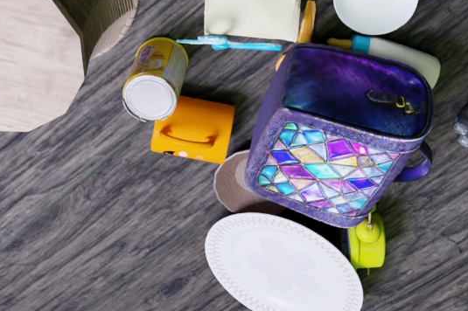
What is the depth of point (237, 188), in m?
1.10
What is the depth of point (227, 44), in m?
0.97
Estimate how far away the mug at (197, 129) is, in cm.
103.1
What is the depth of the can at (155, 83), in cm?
99.9
